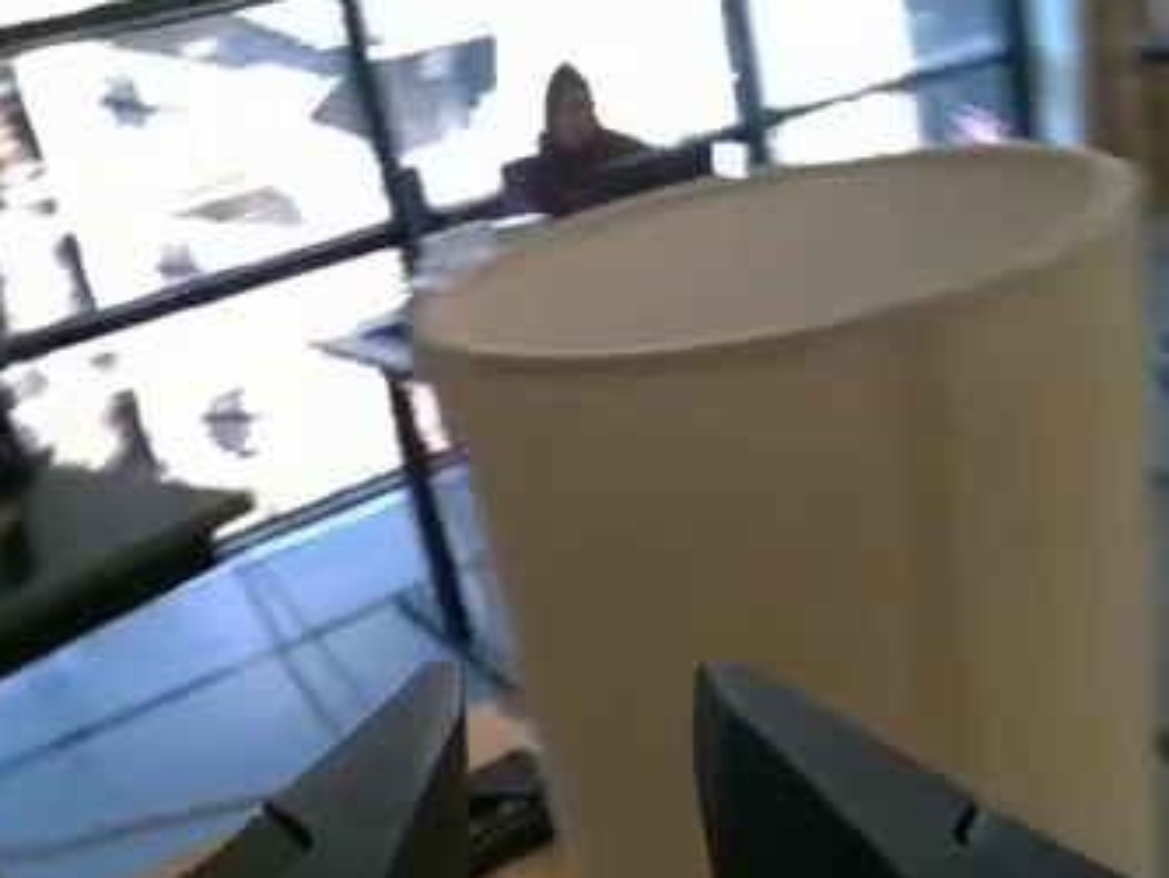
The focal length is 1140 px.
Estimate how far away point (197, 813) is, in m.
2.40
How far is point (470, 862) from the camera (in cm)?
71.3
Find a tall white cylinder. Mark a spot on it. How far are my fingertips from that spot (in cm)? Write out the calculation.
Where the fingertips would meet: at (602, 701), depth ≈ 10.9 cm
Tall white cylinder: at (820, 578), depth ≈ 20.3 cm
Forward = object depth - fingertip depth = 20.3 - 10.9 = 9.4 cm
Right of the fingertips ≈ 4.8 cm
Down from the fingertips ≈ -0.6 cm
Straight-line distance = sqrt(forward^2 + right^2 + down^2) = sqrt(9.4^2 + 4.8^2 + (-0.6)^2) = 10.6 cm
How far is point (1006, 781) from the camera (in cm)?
22.2
